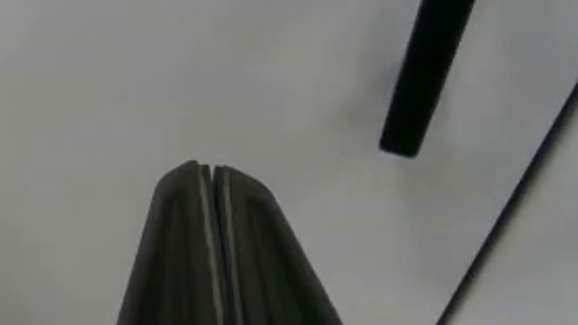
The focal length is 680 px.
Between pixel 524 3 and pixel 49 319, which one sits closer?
pixel 524 3

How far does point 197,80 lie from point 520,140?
9.0 cm

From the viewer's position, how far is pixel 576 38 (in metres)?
0.171

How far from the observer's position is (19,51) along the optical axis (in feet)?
0.707

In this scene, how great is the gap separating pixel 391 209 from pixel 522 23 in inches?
2.88

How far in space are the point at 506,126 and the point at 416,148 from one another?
0.091 feet

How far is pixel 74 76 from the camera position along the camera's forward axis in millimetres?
217

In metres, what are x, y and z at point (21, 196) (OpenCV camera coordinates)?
(-0.114, 0.014, 0.277)

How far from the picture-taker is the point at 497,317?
0.245 m

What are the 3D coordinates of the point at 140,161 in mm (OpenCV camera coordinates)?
(-53, 0, 240)

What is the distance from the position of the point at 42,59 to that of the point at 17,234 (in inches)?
4.69

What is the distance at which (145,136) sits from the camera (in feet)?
0.751

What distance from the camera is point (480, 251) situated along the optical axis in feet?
0.761

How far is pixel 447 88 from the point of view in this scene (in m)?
0.186

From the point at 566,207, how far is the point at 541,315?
0.052 meters

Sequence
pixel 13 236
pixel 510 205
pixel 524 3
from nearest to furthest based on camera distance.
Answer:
1. pixel 524 3
2. pixel 510 205
3. pixel 13 236

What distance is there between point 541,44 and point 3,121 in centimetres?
18.0

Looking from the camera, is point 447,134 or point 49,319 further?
point 49,319

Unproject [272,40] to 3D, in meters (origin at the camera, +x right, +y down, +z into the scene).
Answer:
(-0.005, -0.033, 0.188)

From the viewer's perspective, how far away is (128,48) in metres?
0.203

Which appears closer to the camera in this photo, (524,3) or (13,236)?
(524,3)

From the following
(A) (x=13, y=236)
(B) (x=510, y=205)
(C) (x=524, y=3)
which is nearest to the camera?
(C) (x=524, y=3)

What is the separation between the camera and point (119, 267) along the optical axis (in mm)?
297
